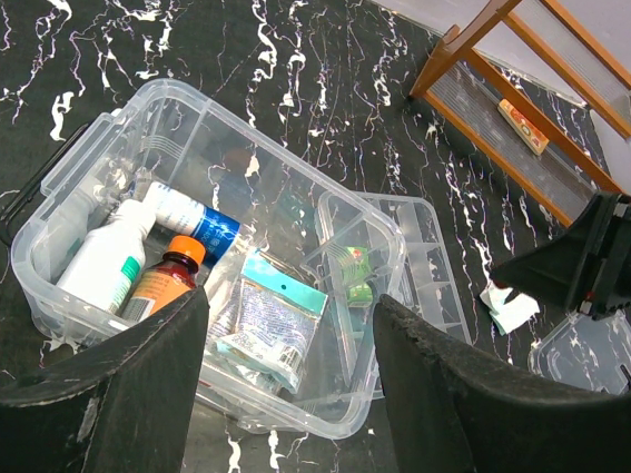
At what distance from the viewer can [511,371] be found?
0.271 ft

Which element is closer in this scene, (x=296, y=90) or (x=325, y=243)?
(x=325, y=243)

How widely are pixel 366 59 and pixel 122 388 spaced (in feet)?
1.985

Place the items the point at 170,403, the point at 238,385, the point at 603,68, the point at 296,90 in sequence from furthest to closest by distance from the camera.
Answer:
the point at 603,68
the point at 296,90
the point at 238,385
the point at 170,403

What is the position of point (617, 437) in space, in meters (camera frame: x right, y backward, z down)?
(0.029, -0.042, 0.019)

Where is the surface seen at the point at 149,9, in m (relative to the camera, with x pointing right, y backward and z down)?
(-0.175, -0.453, -0.240)

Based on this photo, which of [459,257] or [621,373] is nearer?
[459,257]

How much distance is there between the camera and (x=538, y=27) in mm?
540

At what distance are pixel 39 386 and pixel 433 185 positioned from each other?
0.550 m

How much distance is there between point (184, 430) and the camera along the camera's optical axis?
117mm

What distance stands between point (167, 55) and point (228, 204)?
183mm

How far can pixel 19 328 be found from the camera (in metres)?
0.288

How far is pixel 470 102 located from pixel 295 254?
0.439m

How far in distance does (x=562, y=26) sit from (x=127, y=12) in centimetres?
54.0

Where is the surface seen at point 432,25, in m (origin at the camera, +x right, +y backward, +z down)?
(0.191, -0.728, -0.346)

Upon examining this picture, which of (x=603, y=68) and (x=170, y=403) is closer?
(x=170, y=403)

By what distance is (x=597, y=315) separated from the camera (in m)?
0.346

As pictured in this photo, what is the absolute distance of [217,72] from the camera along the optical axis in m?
0.466

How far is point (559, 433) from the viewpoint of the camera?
48 millimetres

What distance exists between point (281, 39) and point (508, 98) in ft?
1.328

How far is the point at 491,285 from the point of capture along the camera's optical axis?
21.57 inches

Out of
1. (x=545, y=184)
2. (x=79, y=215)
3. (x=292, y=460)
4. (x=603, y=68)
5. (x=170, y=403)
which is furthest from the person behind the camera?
(x=545, y=184)

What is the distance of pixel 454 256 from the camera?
0.539m
